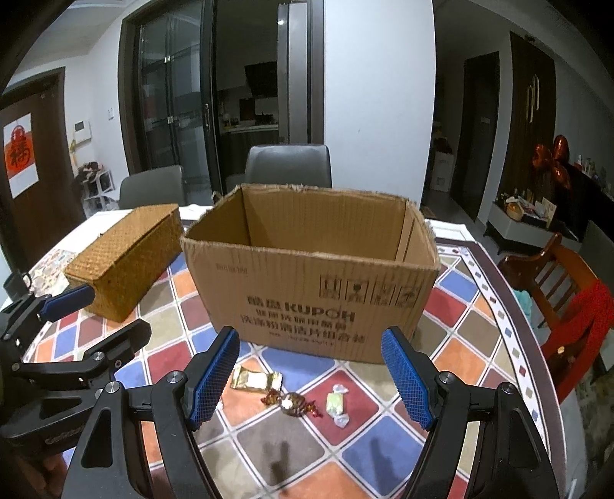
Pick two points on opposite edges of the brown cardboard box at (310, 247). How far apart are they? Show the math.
True size: about 20.2 cm
Edge pixels: (298, 351), (317, 188)
Size in the image = sqrt((317 - 298)^2 + (351 - 188)^2) = 164 px
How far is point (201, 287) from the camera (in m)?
0.229
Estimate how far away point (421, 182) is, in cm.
121.5
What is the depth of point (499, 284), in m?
0.359
